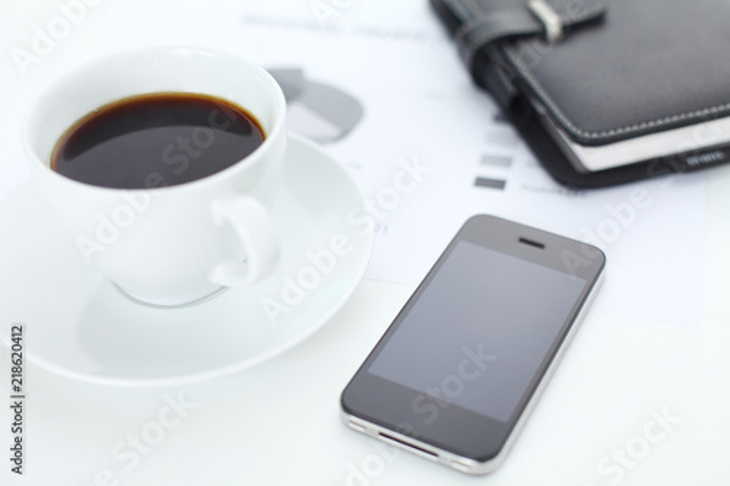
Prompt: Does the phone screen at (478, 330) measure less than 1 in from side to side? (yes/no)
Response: no

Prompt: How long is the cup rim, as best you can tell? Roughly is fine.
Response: 3 in

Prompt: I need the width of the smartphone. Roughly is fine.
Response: 2 in

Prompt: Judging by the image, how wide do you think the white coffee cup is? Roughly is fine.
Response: 3 in

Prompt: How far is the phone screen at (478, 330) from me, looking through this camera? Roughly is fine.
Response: 17 in

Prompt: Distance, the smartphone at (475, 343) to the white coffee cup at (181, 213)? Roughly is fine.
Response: 4 in

